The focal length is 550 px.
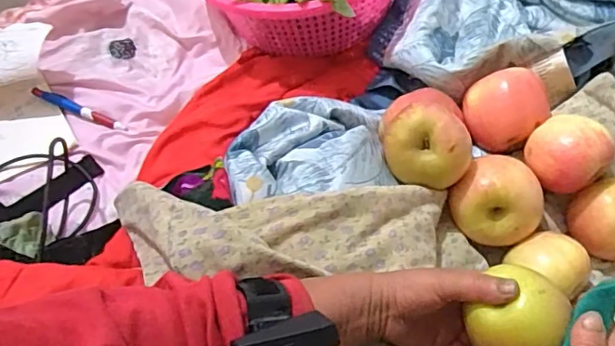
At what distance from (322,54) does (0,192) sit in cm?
44.9

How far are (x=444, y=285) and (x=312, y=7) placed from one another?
0.385m

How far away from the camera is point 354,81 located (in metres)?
0.759

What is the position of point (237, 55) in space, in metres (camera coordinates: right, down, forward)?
(-0.102, -0.171, 0.800)

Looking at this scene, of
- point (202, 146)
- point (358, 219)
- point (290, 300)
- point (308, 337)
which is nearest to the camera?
point (308, 337)

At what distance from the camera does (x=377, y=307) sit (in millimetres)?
433

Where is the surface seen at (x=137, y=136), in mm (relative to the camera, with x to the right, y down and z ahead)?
(-219, -47, 710)

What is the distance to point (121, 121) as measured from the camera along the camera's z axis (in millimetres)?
718

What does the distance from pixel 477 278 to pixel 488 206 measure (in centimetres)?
15.7

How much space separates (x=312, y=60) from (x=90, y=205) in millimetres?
349

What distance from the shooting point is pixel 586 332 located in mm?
384

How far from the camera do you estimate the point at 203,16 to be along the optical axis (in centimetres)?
82.0

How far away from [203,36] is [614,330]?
0.645 metres

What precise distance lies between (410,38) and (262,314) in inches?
17.27

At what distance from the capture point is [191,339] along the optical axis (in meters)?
0.385

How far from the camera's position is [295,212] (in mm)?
491

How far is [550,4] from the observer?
0.747 m

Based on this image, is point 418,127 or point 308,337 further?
point 418,127

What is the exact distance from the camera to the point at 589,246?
0.592 meters

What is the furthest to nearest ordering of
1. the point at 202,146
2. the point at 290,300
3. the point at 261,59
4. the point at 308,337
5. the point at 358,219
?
1. the point at 261,59
2. the point at 202,146
3. the point at 358,219
4. the point at 290,300
5. the point at 308,337

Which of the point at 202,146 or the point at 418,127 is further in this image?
the point at 202,146

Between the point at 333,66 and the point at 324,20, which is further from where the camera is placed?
the point at 333,66

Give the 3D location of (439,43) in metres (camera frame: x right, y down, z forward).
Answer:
(0.168, -0.164, 0.698)
